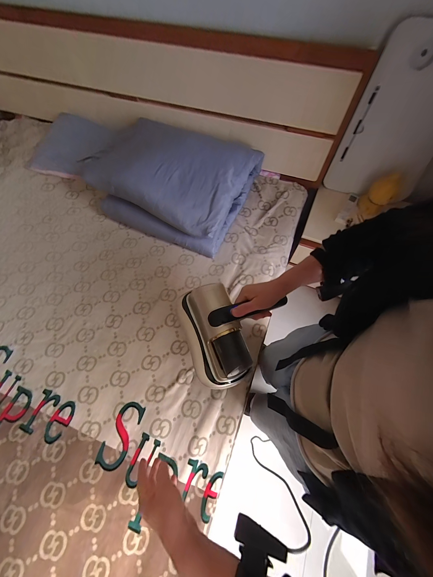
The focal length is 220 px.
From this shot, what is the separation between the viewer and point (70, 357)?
0.905 meters

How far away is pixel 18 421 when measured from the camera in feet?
2.705

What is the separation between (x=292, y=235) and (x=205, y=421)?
981 mm

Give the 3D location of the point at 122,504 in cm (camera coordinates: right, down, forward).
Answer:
(-30.4, 70.0, 71.7)

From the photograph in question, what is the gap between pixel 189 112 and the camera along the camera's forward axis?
1.165 m

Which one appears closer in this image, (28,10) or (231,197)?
(231,197)

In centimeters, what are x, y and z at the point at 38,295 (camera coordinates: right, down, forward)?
(-81.9, 3.3, 102.2)

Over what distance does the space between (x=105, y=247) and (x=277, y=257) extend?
2.850 feet

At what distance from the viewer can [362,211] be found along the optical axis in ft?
4.269

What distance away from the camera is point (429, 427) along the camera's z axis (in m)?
0.179

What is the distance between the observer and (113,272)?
1.051m

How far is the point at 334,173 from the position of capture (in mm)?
1370

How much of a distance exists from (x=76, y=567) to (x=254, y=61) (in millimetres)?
2091

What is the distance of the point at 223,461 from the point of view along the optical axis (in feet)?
2.579

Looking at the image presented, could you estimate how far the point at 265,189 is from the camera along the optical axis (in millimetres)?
1306

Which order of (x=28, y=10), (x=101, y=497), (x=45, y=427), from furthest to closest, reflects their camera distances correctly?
(x=28, y=10) → (x=45, y=427) → (x=101, y=497)

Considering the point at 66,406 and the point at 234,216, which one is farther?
the point at 234,216

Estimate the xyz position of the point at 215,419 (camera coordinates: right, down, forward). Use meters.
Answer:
(-0.004, 0.485, 0.823)

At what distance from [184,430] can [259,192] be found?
123.4 cm

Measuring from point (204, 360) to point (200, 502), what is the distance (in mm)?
621

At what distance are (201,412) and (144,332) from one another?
0.385 meters

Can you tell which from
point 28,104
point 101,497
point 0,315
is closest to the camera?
point 101,497
